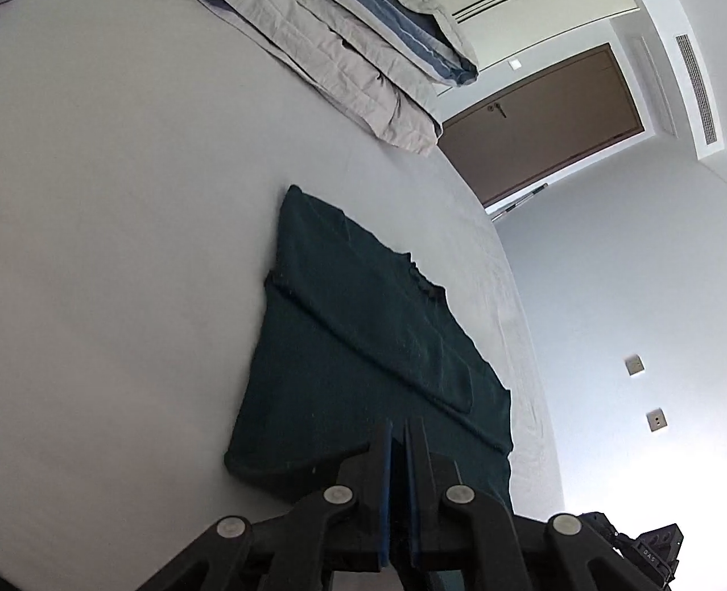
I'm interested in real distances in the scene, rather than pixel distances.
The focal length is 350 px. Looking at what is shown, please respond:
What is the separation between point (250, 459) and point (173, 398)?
0.064m

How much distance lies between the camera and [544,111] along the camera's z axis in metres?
2.271

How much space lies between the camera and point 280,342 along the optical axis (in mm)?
277

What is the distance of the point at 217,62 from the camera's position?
0.406 meters

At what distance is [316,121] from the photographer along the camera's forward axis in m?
0.539

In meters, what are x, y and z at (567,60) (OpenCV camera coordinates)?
(1.489, -1.902, 1.918)

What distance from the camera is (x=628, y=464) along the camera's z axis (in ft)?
3.652

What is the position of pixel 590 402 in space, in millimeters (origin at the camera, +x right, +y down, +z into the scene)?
(1147, 516, 1442)

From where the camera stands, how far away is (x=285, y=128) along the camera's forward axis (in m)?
0.452

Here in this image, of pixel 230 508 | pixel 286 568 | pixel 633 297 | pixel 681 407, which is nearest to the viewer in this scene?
pixel 286 568

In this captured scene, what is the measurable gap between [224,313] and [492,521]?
0.241m

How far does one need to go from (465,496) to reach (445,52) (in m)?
0.858

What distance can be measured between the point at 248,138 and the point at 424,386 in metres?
0.365

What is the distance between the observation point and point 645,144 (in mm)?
2093

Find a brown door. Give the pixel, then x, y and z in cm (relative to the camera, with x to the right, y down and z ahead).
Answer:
[548, 118], at (144.2, -149.7, 229.8)

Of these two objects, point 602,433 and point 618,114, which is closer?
point 602,433

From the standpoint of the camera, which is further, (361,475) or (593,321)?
(593,321)

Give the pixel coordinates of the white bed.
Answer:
[82,283]

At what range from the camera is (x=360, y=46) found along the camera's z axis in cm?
59.0

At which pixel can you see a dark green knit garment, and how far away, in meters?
(360, 351), 0.338 meters
